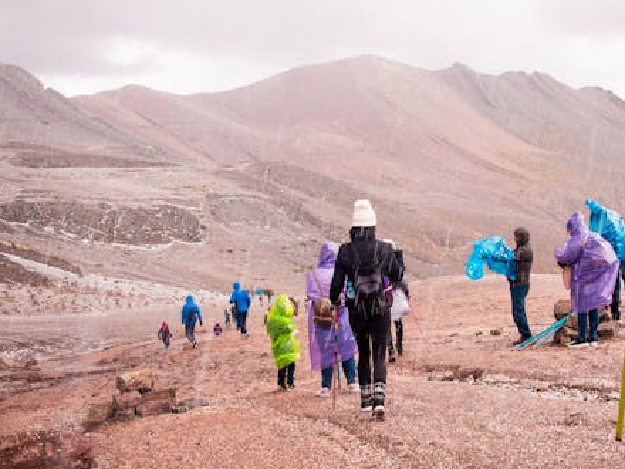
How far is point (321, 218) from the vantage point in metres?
60.5

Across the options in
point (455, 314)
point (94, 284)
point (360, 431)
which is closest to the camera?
point (360, 431)

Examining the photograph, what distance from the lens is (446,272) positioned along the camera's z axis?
163ft

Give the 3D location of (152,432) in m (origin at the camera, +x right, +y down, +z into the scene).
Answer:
(-1.72, 2.17, 7.44)

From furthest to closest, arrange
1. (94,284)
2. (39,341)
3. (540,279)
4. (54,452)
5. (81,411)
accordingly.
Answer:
(94,284) > (540,279) > (39,341) > (81,411) > (54,452)

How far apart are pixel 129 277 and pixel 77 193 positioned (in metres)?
17.4

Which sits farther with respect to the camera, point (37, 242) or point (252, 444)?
point (37, 242)

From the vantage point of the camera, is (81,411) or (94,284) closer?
(81,411)

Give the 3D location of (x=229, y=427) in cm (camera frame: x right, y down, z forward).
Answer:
(-86, 205, 712)

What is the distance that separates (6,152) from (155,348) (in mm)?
65474

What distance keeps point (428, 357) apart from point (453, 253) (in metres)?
47.8

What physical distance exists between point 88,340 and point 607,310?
60.9 feet

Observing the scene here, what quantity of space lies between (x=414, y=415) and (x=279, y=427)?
1405 millimetres

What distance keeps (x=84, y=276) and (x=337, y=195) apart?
37928 millimetres

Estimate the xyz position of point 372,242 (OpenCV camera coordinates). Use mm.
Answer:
(643, 83, 6790)

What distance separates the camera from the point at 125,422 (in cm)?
848

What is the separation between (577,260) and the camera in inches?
389

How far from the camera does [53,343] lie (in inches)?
931

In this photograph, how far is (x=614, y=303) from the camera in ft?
37.7

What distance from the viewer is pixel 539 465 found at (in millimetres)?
4517

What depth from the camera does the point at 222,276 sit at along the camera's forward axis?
42.0 metres

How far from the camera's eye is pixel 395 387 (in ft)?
27.8

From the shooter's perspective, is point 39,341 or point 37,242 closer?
point 39,341
